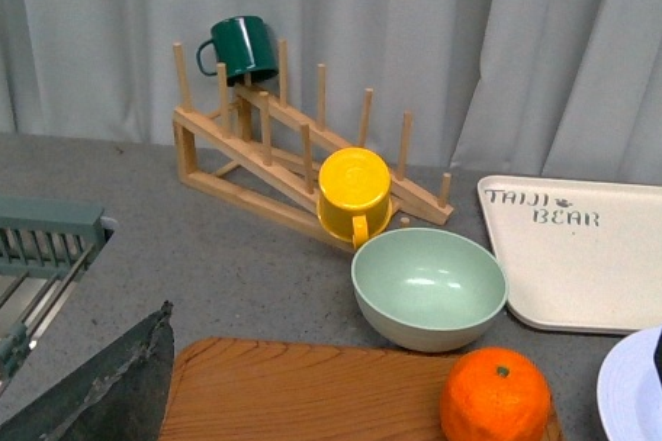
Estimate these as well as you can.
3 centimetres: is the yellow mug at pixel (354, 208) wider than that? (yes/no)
Yes.
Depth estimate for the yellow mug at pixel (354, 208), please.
The camera is separated from the yellow mug at pixel (354, 208) by 52.9 centimetres.
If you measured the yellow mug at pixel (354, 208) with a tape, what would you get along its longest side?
At its longest, the yellow mug at pixel (354, 208) measures roughly 9.5 centimetres.
